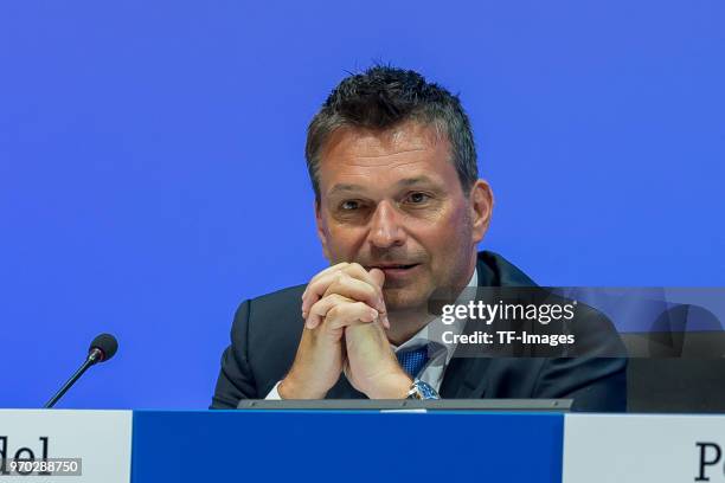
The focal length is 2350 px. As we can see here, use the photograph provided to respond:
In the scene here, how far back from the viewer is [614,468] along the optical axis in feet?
8.80

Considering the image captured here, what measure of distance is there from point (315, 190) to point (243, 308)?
0.47 metres

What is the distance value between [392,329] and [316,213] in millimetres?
515

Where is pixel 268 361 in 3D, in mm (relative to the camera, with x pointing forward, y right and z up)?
(5336, -214, -273)

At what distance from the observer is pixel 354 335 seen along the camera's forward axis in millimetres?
4477

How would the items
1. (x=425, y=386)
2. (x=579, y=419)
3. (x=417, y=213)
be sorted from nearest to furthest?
1. (x=579, y=419)
2. (x=425, y=386)
3. (x=417, y=213)

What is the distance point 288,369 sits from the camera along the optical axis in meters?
5.27

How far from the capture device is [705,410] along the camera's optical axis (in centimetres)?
396

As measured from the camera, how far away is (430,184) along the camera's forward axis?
201 inches

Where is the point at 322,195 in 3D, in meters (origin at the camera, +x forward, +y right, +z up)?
(5.36, -0.09, 0.10)

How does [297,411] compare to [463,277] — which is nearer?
[297,411]

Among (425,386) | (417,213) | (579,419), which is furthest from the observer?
(417,213)

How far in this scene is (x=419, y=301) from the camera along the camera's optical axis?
5.09m

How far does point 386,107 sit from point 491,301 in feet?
5.08

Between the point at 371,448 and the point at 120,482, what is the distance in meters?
0.33

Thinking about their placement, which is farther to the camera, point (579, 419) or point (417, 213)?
point (417, 213)

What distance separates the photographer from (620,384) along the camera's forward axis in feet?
14.3

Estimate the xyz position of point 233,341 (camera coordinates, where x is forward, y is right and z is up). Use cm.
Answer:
(557, -30, -24)

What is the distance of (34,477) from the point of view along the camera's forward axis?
2.95 m

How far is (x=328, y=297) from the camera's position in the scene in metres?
4.55

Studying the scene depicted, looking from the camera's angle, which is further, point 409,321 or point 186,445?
point 409,321

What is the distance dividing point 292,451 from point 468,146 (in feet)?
8.55

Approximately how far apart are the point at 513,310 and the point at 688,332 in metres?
0.47
